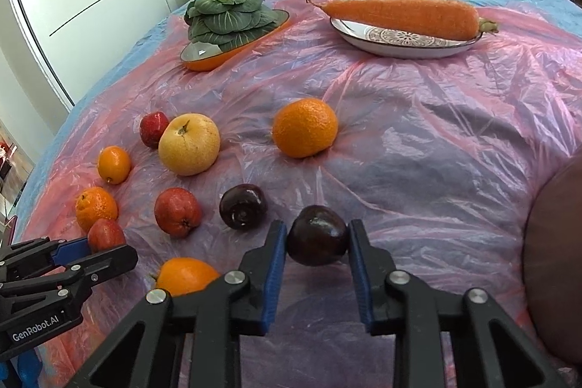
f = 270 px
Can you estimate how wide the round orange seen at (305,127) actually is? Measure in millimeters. 45 mm
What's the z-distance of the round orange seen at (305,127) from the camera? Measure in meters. 0.169 m
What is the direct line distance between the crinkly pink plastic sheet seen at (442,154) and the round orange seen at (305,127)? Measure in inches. 3.5 in
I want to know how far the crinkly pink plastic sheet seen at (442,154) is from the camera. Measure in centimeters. 14.9 cm
